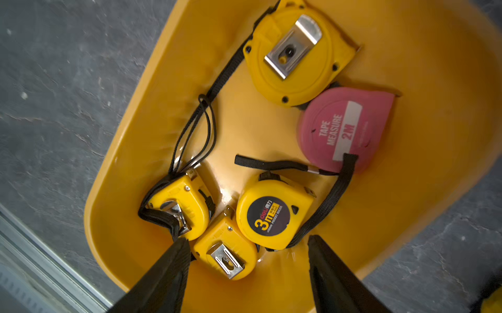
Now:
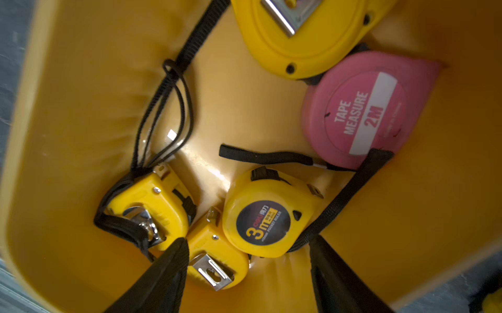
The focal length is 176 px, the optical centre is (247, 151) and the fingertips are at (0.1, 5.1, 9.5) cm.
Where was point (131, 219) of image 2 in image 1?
[166, 211]
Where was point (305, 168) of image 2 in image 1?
[302, 174]
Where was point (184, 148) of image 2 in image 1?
[208, 158]
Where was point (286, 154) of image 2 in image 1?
[286, 162]
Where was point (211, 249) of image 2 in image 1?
[226, 239]
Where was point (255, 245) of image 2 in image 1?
[262, 235]
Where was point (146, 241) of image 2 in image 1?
[177, 228]
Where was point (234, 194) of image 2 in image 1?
[245, 191]
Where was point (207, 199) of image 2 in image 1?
[224, 200]
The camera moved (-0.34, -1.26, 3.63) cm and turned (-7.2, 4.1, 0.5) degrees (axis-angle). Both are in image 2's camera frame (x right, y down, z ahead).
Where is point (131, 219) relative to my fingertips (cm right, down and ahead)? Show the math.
Same point in image 1: (166, 211)
Lens distortion: small
Corrected for the turn = (166, 211) rotated by (7.2, -4.1, -0.5) degrees = (154, 190)
Shift in y = 190 - 219 = -29 px
Pixels from centre = 190 - 151 = 39 px
Depth = (focal length · move down - pixels from centre · move ahead) / shift = (176 · (-1.26) - 39 · 3.63) / (-29) = (-221.76 - 141.57) / (-29) = -363.33 / (-29) = 12.5 cm
Right of the camera ≈ -8.2 cm
Down from the camera ≈ 4.6 cm
Offset = (right, down, depth) - fingertips = (-8.2, 4.6, 12.5) - (0.1, 5.1, 9.5) = (-8.3, -0.5, 3.0) cm
If I closed now, would that point be between the fingertips? no
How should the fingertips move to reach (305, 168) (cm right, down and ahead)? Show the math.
Same point in image 1: (302, 174)
Lens distortion: small
Corrected for the turn = (302, 174) rotated by (7.2, -4.1, -0.5) degrees = (288, 151)
Shift in x = 288 - 305 = -17 px
Pixels from centre = 288 - 247 = 41 px
Depth = (focal length · move right - pixels from centre · move ahead) / shift = (176 · (-0.34) - 41 · 3.63) / (-17) = (-59.84 - 148.83) / (-17) = -208.67 / (-17) = 12.3 cm
Right of the camera = (x - centre x) · depth / focal length = (305 - 247) · 12.3 / 176 = 4.1 cm
Down from the camera = (y - centre y) · depth / focal length = (168 - 151) · 12.3 / 176 = 1.2 cm
Offset = (right, down, depth) - fingertips = (4.1, 1.2, 12.3) - (0.1, 5.1, 9.5) = (4.0, -3.9, 2.8) cm
If I closed now, would that point be between the fingertips? no
